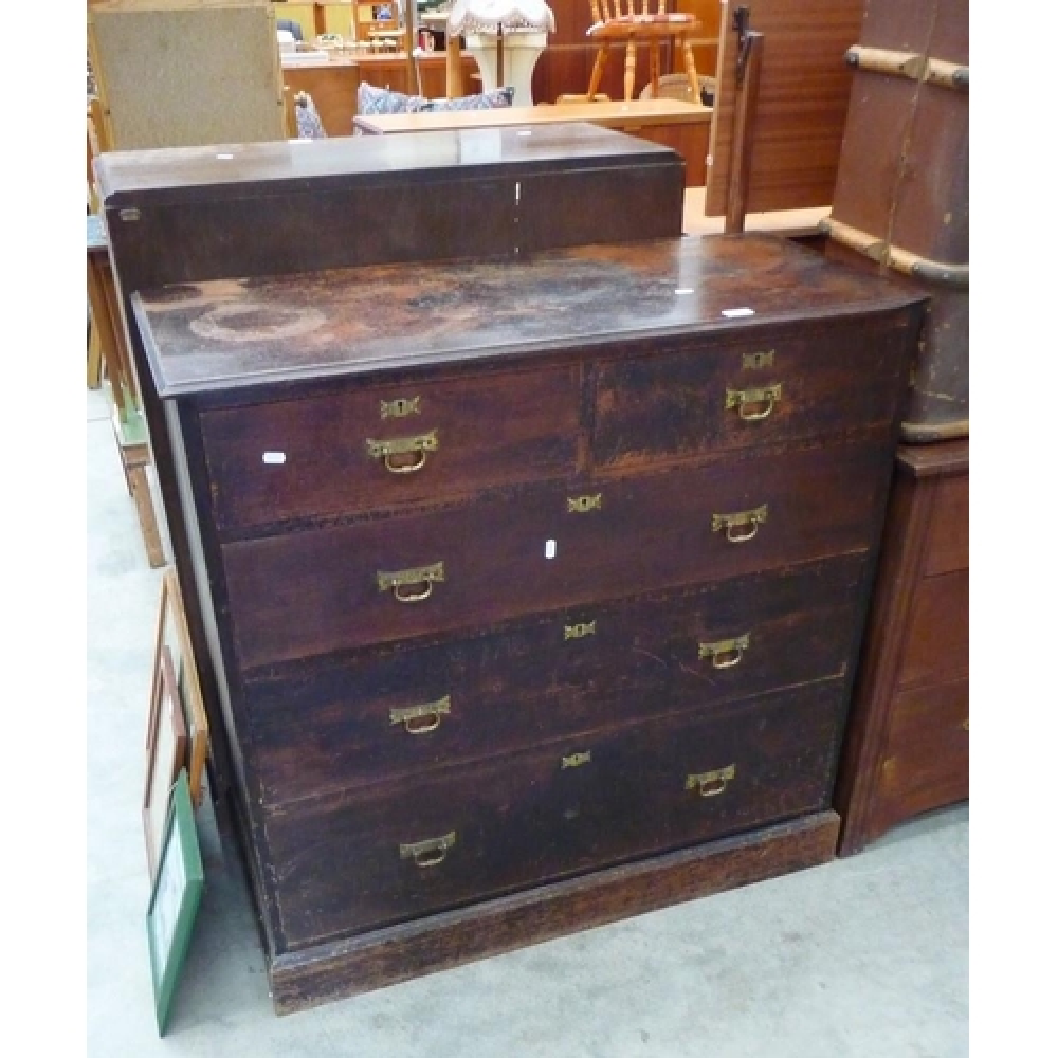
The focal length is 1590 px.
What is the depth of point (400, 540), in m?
2.369
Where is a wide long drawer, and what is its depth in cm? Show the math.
Position in the image: (546, 549)
Edge pixels: (235, 606), (883, 491)
Span in the image = √((883 − 235)² + (606 − 491)²) = 658 px
Physical span ≈ 101.4 cm
Distance from the camera = focal length × physical span ÷ span in the image = 1590 × 101.4 ÷ 658 = 245.0 cm
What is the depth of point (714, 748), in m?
2.770
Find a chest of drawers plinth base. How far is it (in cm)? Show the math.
Position in the image: (549, 913)
Edge pixels: (274, 989), (836, 832)
Span in the image = √((836 − 274)² + (989 − 832)²) = 584 px
Physical span ≈ 101.2 cm
Distance from the camera = focal length × physical span ÷ span in the image = 1590 × 101.2 ÷ 584 = 275.5 cm
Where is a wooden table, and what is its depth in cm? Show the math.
Position in the image: (621, 117)
Edge pixels: (358, 117), (705, 130)
Span in the image = √((705 − 358)² + (130 − 117)²) = 347 px
Physical span ≈ 89.2 cm
Distance from the camera = focal length × physical span ÷ span in the image = 1590 × 89.2 ÷ 347 = 408.7 cm
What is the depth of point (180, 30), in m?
3.550
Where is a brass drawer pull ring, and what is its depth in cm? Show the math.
Position in the image: (403, 451)
Edge pixels: (371, 455), (436, 447)
Span in the image = √((436 − 371)² + (455 − 447)²) = 65 px
Physical span ≈ 9.6 cm
Distance from the camera = focal length × physical span ÷ span in the image = 1590 × 9.6 ÷ 65 = 234.8 cm
